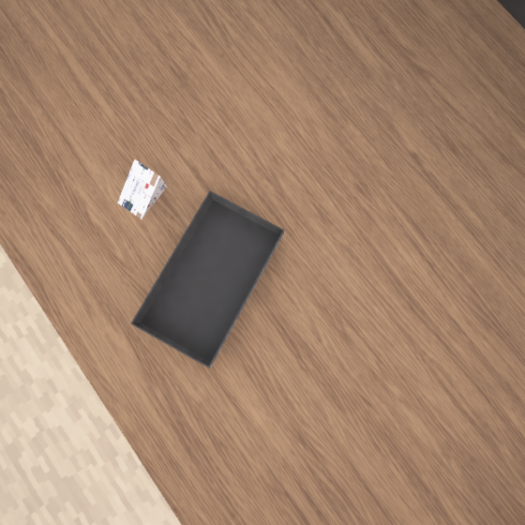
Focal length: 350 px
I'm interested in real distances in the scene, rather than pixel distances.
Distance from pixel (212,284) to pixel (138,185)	7.9 inches
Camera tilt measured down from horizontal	81 degrees
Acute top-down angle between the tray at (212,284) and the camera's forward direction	24 degrees
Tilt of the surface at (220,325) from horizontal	0 degrees
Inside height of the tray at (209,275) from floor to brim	1.4 inches
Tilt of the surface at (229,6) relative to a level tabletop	0 degrees
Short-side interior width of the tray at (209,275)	5.1 inches
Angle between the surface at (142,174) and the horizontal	31 degrees
